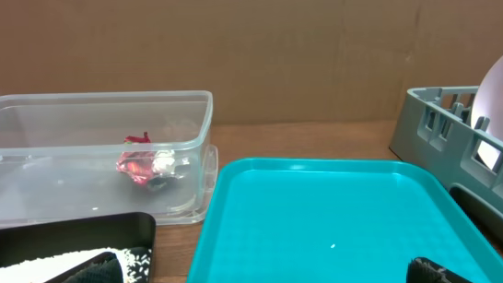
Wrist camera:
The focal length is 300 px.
how much do we shift the wrist sideways to center the fingers on the grey dish rack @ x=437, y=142
[A] 24.1 centimeters to the left
[B] 24.1 centimeters to the right
=> B
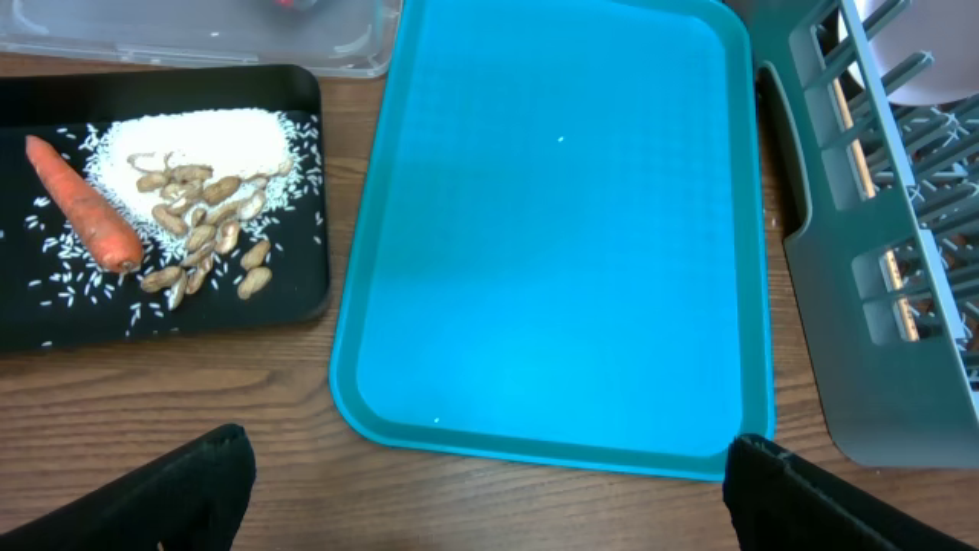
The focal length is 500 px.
how much do we shift the wrist sideways to center the fingers on the black tray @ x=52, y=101
[A] 30.4 centimeters to the right
[B] 30.4 centimeters to the left
=> B
